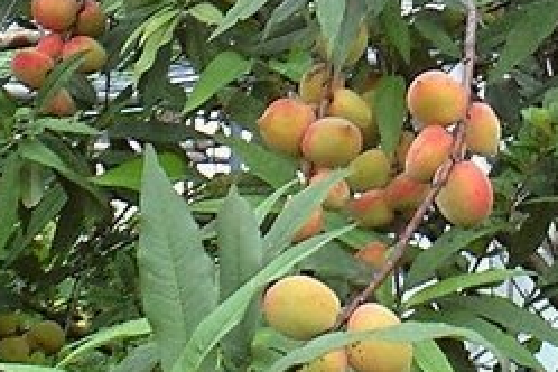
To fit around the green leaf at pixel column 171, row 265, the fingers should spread 0.04 m.
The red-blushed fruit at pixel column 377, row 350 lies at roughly 1.15 m from the camera.
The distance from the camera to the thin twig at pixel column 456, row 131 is 1.30 m.
